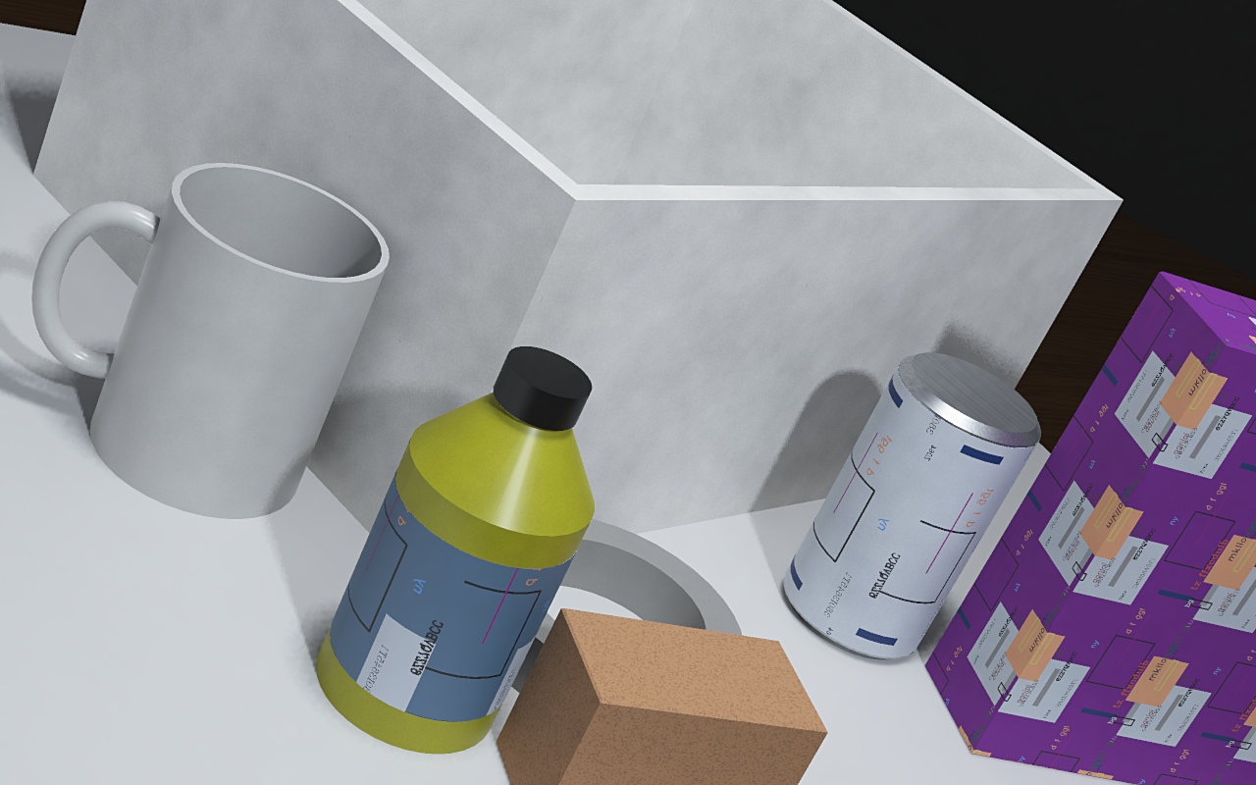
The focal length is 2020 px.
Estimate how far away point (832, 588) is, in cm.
85.7
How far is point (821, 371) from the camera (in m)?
0.905
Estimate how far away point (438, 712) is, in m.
0.685
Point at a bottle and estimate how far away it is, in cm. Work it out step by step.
Pixel: (463, 561)
Edges: (377, 739), (559, 355)
Size in pixels = sqrt((559 - 377)^2 + (739 - 355)^2) = 425 px
Real size: about 14.6 cm
Distance from the camera = focal length * real size / size in pixels = 2020 * 14.6 / 425 = 69.4 cm
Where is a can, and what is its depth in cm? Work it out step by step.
Pixel: (910, 505)
Edges: (834, 645), (986, 371)
Size in pixels = sqrt((986 - 834)^2 + (645 - 371)^2) = 313 px
Real size: about 13.3 cm
Distance from the camera = focal length * real size / size in pixels = 2020 * 13.3 / 313 = 85.8 cm
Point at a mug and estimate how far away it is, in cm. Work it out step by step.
Pixel: (222, 335)
Edges: (124, 481), (251, 165)
Size in pixels = sqrt((251 - 124)^2 + (481 - 165)^2) = 341 px
Real size: about 13.0 cm
Distance from the camera = focal length * real size / size in pixels = 2020 * 13.0 / 341 = 77.0 cm
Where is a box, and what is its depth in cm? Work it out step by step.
Pixel: (658, 708)
Edges: (518, 696), (809, 696)
Size in pixels = 809 - 518 = 291 px
Real size: about 10.1 cm
Distance from the camera = focal length * real size / size in pixels = 2020 * 10.1 / 291 = 70.1 cm
